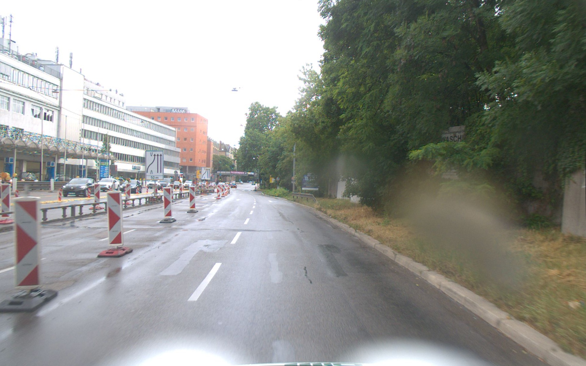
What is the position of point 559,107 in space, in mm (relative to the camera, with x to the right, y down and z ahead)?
(5183, -1374, 9740)

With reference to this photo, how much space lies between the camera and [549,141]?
464 inches

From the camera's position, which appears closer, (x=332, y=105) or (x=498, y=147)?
(x=498, y=147)

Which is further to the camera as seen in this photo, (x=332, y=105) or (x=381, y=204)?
(x=332, y=105)

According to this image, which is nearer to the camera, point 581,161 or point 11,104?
point 581,161

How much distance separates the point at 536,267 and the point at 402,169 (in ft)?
38.4

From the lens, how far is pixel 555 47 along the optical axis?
8620 mm

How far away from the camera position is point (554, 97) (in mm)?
8738

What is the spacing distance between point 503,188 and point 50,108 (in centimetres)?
8091

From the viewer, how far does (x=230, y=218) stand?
20.7m

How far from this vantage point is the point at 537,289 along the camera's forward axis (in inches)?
244

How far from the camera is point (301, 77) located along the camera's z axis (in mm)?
42446

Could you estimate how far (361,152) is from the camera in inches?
745

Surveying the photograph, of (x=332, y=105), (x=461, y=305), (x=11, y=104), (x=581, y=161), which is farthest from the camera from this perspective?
(x=11, y=104)

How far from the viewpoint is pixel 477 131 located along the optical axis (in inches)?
540

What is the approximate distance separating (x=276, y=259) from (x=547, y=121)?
5.99 meters

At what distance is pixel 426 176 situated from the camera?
17893 millimetres

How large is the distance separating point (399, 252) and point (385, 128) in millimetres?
9254

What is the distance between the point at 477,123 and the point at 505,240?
4.64 meters

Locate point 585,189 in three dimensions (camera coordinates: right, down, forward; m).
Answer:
(5.58, 0.17, 9.57)

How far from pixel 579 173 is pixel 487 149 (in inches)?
127

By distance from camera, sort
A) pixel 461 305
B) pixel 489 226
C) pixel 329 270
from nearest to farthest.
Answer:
pixel 461 305, pixel 329 270, pixel 489 226

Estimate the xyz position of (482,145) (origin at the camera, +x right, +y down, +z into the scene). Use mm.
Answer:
(5029, -904, 13444)
